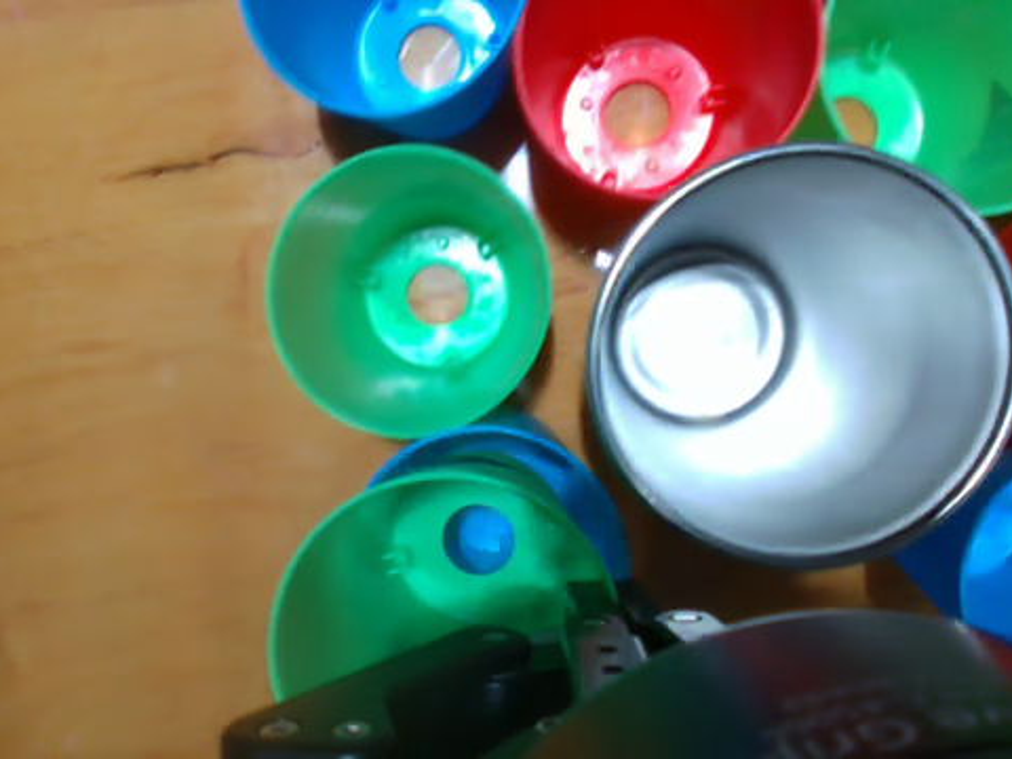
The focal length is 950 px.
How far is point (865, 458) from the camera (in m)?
0.250
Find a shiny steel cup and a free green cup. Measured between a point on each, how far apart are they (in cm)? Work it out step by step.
Shiny steel cup: at (804, 346), depth ≈ 32.5 cm
Free green cup: at (414, 285), depth ≈ 34.3 cm
Gap in the image plane ≈ 13.5 cm
Depth gap = 34.3 - 32.5 = 1.8 cm
Straight-line distance = sqrt(gap in the image plane^2 + depth gap^2) = sqrt(13.5^2 + 1.8^2) = 13.6 cm
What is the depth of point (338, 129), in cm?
34.2
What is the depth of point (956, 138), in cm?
30.5
